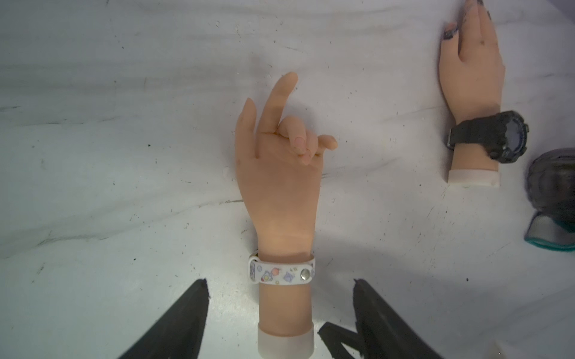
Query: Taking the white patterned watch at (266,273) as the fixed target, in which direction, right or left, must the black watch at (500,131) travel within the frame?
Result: left
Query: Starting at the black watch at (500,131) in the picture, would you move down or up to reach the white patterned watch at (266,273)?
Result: down
